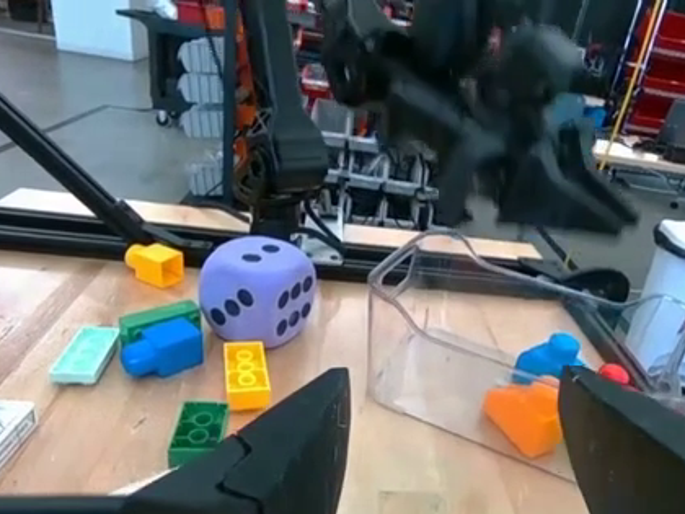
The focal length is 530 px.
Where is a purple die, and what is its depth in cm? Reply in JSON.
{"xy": [256, 271], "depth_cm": 44.8}
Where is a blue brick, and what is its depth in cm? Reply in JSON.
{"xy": [165, 351], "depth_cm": 41.8}
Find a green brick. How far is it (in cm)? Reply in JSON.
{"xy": [136, 320], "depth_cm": 43.6}
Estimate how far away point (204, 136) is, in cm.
262.9
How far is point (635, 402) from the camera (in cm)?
8.4
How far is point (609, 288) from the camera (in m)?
0.661
